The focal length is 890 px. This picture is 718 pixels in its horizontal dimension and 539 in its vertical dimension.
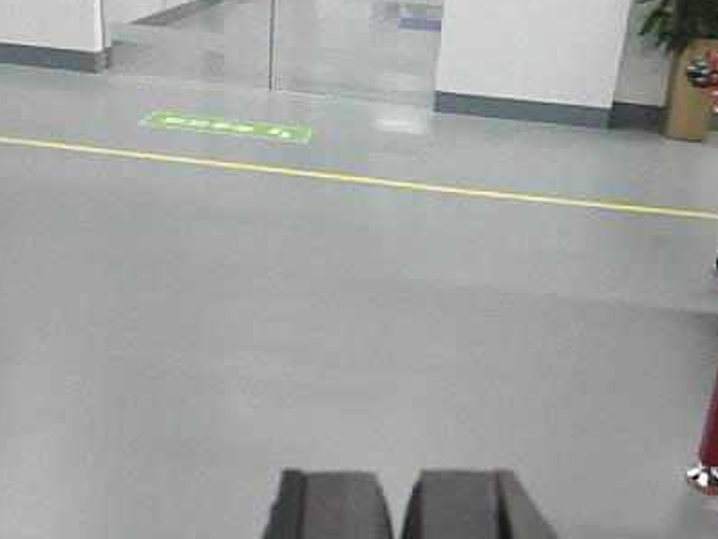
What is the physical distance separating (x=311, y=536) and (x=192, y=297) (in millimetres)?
2298

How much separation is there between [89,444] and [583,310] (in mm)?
1387

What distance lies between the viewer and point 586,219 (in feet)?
10.646

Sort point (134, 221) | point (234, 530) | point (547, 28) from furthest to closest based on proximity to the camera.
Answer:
point (547, 28) → point (134, 221) → point (234, 530)

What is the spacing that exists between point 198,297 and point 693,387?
1262mm

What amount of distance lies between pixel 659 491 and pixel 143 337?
3.936 feet

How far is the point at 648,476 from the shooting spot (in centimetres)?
173.7

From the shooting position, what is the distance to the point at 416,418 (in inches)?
73.87

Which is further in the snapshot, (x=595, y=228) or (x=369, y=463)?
(x=595, y=228)

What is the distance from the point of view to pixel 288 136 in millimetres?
4048

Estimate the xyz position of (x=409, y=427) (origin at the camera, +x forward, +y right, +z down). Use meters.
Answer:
(1.837, 0.107, 0.328)

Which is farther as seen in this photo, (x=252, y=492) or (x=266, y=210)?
(x=266, y=210)

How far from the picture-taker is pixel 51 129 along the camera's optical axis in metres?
3.819

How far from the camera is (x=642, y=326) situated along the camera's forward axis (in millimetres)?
2401

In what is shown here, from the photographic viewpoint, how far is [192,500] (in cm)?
156.8

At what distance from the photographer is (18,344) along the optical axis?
6.739 ft

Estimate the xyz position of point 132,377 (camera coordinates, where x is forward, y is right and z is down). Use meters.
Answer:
(1.951, -0.485, 0.233)

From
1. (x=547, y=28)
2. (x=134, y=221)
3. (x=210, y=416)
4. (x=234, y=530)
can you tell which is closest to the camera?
(x=234, y=530)

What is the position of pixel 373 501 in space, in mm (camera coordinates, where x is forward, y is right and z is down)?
(109, 2, 29)

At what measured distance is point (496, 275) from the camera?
105.18 inches

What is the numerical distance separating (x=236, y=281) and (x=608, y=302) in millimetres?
1060

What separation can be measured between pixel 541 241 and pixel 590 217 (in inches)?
14.78

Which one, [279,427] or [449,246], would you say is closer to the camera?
[279,427]
